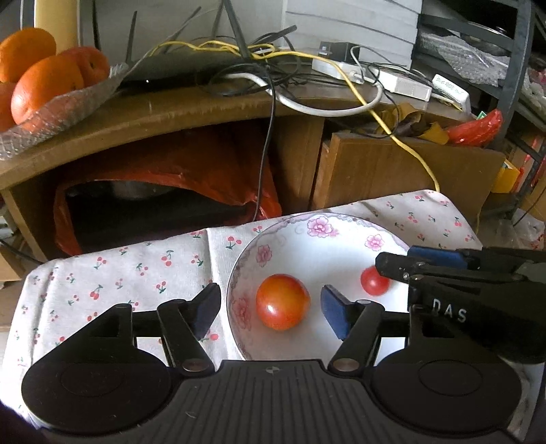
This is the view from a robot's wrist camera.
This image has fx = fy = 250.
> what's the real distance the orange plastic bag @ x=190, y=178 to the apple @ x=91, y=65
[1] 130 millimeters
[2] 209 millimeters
2
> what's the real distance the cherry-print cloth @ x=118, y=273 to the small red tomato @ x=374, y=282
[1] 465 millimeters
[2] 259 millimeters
2
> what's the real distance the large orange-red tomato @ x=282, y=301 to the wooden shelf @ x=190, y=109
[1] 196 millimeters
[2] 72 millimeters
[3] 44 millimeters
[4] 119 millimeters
1
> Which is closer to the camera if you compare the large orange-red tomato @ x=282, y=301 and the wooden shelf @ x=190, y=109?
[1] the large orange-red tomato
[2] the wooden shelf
1
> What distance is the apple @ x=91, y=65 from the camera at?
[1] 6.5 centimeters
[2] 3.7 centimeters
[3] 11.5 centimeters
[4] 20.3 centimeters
4
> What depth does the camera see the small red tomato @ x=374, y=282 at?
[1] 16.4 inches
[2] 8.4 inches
2
